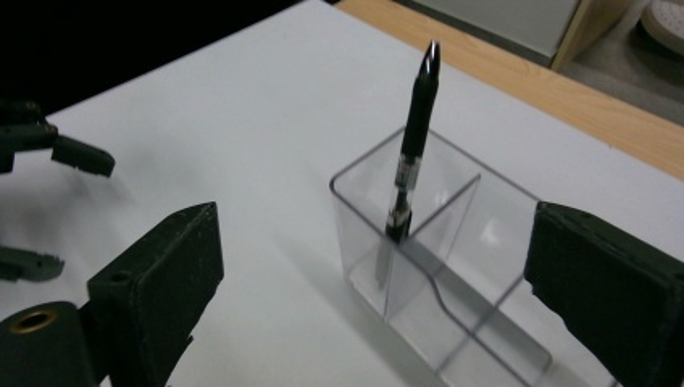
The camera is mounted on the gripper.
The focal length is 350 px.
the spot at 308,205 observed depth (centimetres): 27.8
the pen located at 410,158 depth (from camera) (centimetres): 17.8
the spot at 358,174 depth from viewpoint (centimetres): 17.2
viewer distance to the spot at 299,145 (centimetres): 31.9
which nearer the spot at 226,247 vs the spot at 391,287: spot at 391,287
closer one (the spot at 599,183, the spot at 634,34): spot at 599,183
